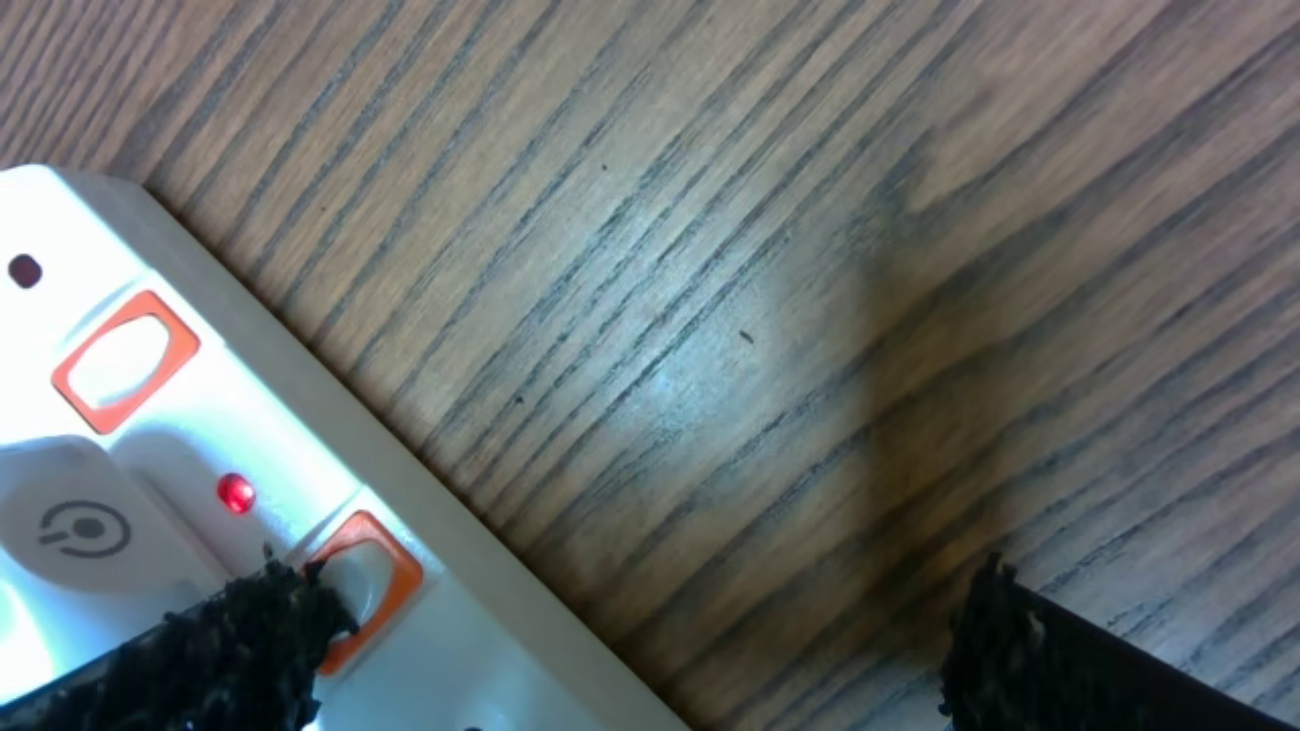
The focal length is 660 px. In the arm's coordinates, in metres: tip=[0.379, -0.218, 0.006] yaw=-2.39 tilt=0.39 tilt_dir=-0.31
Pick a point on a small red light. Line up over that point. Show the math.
Small red light: at (236, 494)
Spot straight below the gripper: (665, 556)
Offset right in the picture: about -0.065 m
Offset up in the picture: about 0.013 m
Picture right, in the arm's axes = (cos(yaw), sin(yaw)) = (cos(-2.39), sin(-2.39)) = (-0.731, -0.683)
Picture up, in the arm's axes = (-sin(yaw), cos(yaw)) = (0.683, -0.731)
Move = offset right * picture right + offset up * picture up = -0.065 * (-0.731, -0.683) + 0.013 * (0.683, -0.731) = (0.056, 0.035) m
Target = tip + move = (0.379, -0.218) + (0.056, 0.035) = (0.435, -0.183) m
Length of the move = sqrt(0.056^2 + 0.035^2) = 0.066 m
Already lined up (within 0.02 m)? 0.066 >= 0.02, so no
